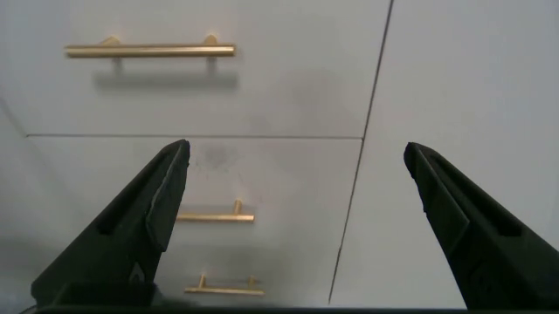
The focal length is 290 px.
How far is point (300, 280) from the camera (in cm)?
54.9
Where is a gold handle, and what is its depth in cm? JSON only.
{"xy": [107, 49], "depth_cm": 22.4}
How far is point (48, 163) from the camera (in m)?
0.355
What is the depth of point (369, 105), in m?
0.294
